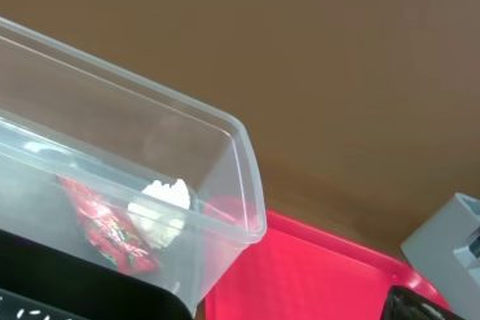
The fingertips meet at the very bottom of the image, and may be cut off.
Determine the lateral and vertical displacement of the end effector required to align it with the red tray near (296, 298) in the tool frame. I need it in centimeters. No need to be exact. right 11 centimetres, then down 22 centimetres
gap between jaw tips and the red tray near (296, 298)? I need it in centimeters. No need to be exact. 33 centimetres
